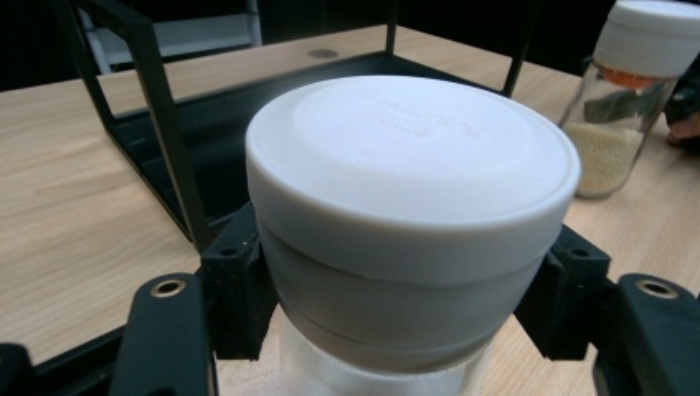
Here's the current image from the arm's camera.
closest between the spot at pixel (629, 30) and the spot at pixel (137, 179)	The spot at pixel (629, 30)
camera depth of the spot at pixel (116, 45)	153 cm
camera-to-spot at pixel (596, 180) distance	23 cm
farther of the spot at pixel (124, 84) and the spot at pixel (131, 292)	The spot at pixel (124, 84)
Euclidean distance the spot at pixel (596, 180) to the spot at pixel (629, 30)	9 cm
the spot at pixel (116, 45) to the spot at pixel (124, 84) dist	151 cm
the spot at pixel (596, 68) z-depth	21 cm
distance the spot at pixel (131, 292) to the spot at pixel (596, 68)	28 cm
